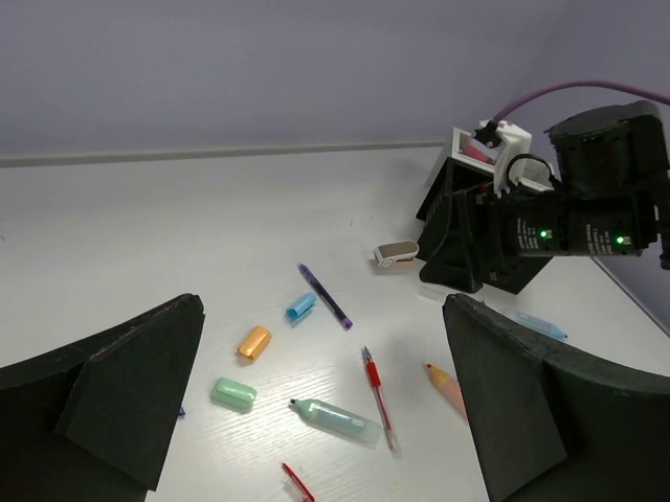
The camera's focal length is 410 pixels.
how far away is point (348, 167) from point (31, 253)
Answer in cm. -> 50.4 cm
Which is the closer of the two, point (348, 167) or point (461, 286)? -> point (461, 286)
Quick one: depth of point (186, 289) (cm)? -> 50.1 cm
